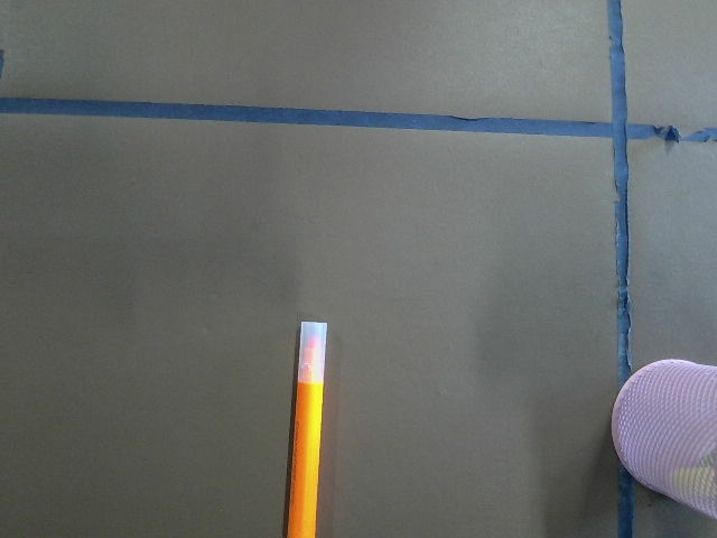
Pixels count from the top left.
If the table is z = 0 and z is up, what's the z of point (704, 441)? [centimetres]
8.0
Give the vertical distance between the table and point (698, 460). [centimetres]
7.6
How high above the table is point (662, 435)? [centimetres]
4.6
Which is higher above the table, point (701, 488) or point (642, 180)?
point (701, 488)
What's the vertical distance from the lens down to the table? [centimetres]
32.2
